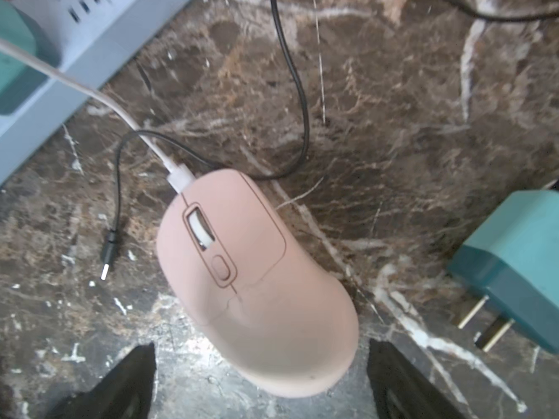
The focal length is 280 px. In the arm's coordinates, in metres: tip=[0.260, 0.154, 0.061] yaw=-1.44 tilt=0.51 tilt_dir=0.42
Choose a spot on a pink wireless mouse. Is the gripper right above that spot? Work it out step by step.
Pink wireless mouse: pixel (253, 283)
Going straight down, the gripper lands at: (269, 339)
Offset right in the picture ≈ -0.007 m
Offset up in the picture ≈ 0.019 m
Picture right, in the arm's axes = (cos(yaw), sin(yaw)) = (cos(-1.44), sin(-1.44)) = (0.130, -0.991)
Picture up, in the arm's axes = (-sin(yaw), cos(yaw)) = (0.991, 0.130)
Move = offset right × picture right + offset up × picture up = -0.007 × (0.130, -0.991) + 0.019 × (0.991, 0.130) = (0.018, 0.009) m
Target = tip + move = (0.260, 0.154) + (0.018, 0.009) = (0.278, 0.163) m
Length of the move = √(0.018² + 0.009²) = 0.02012 m
Lined up (within 0.02 m)? 0.02012 ≥ 0.02, so no
